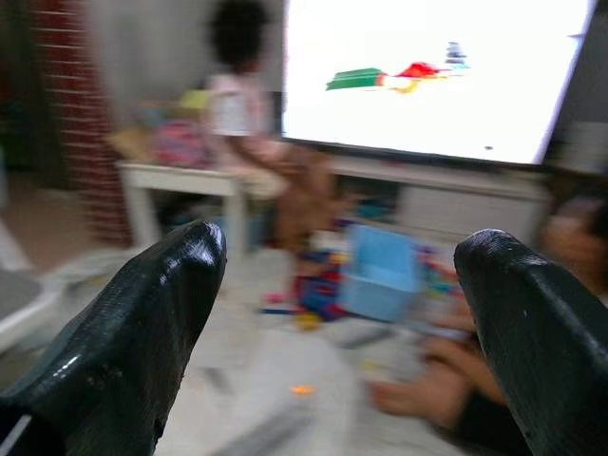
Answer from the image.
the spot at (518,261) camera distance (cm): 7.7
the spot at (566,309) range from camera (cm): 6.3
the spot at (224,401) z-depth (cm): 94.7
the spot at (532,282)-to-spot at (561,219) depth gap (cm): 83.9
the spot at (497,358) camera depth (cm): 8.3
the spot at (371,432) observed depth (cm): 88.5
